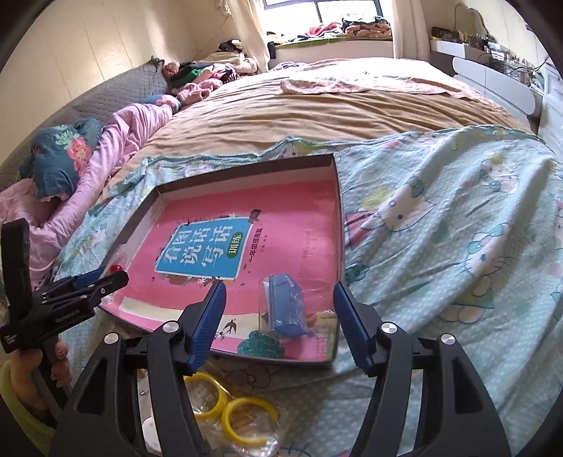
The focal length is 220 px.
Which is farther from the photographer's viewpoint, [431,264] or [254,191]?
[254,191]

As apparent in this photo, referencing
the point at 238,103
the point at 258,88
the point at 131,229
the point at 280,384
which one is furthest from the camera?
the point at 258,88

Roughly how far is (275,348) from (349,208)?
15.9 cm

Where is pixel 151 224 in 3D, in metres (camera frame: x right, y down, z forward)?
(-0.214, -0.012, 0.318)

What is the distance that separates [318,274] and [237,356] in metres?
0.098

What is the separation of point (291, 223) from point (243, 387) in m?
0.167

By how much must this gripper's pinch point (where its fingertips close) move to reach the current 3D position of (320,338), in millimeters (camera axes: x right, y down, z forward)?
(30, 43, 16)

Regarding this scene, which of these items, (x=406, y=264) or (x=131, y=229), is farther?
(x=131, y=229)

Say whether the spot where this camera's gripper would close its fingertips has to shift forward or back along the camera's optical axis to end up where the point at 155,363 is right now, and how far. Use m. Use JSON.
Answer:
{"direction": "back", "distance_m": 0.077}

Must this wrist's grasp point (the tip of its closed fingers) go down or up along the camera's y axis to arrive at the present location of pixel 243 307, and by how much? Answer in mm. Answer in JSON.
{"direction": "down", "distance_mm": 30}

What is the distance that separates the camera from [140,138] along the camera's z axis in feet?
2.642

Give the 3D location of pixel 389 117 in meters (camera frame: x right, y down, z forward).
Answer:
(0.225, -0.234, 0.354)

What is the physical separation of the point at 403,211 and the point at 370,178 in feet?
0.215

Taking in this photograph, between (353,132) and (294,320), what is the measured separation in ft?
1.147

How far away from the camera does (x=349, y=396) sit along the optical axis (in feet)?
0.364

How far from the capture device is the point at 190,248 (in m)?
0.246

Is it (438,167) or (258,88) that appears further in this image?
(258,88)

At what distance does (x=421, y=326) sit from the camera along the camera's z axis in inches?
4.74

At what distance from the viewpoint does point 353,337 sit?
80mm

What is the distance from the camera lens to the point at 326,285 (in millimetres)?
173

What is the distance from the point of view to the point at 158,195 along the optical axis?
337 millimetres

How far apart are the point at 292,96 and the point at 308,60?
212.3 cm

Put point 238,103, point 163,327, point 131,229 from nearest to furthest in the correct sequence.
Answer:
1. point 163,327
2. point 131,229
3. point 238,103

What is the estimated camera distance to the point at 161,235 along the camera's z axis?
11.37 inches

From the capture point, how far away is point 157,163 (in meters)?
0.535

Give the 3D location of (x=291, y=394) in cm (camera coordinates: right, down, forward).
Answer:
(0.9, 11.7, 12.3)

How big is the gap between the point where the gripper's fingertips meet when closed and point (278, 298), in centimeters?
1.7
